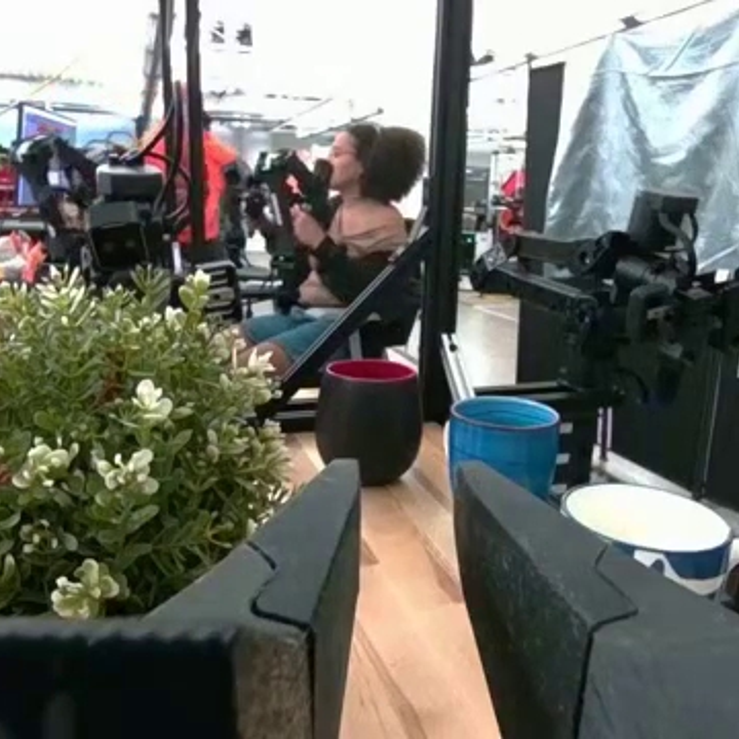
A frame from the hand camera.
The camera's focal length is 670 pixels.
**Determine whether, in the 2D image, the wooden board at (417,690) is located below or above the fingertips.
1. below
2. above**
1

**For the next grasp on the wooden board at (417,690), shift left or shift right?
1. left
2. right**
2

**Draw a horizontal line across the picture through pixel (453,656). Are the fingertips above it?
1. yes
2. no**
1

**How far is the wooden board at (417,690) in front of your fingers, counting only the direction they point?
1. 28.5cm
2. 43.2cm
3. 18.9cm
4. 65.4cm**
3

